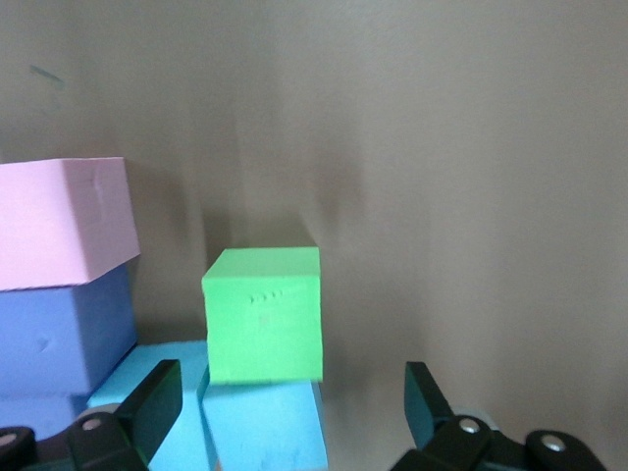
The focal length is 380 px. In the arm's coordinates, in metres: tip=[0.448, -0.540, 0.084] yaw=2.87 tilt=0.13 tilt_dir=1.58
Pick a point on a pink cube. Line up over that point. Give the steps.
Pink cube: pixel (66, 215)
Where the gripper would land: (294, 359)
Offset right in the picture ≈ -0.107 m
Offset up in the picture ≈ 0.072 m
Picture right, in the arm's axes = (cos(yaw), sin(yaw)) = (cos(2.87), sin(2.87)) = (-0.963, 0.268)
Picture up, in the arm's axes = (-sin(yaw), cos(yaw)) = (-0.268, -0.963)
Move = offset right * picture right + offset up * picture up = -0.107 * (-0.963, 0.268) + 0.072 * (-0.268, -0.963) = (0.084, -0.098) m
Goal = tip + move = (0.448, -0.540) + (0.084, -0.098) = (0.532, -0.638) m
Length of the move = sqrt(0.084^2 + (-0.098)^2) = 0.129 m
Lined up before moving (within 0.02 m)? 0.129 >= 0.02, so no
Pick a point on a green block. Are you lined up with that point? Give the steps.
Green block: pixel (262, 291)
Where the gripper would land: (294, 359)
Offset right in the picture ≈ -0.013 m
Offset up in the picture ≈ 0.036 m
Picture right, in the arm's axes = (cos(yaw), sin(yaw)) = (cos(2.87), sin(2.87)) = (-0.963, 0.268)
Picture up, in the arm's axes = (-sin(yaw), cos(yaw)) = (-0.268, -0.963)
Move = offset right * picture right + offset up * picture up = -0.013 * (-0.963, 0.268) + 0.036 * (-0.268, -0.963) = (0.003, -0.038) m
Goal = tip + move = (0.448, -0.540) + (0.003, -0.038) = (0.451, -0.578) m
Length of the move = sqrt(0.003^2 + (-0.038)^2) = 0.038 m
Lined up (within 0.02 m)? 0.038 >= 0.02, so no
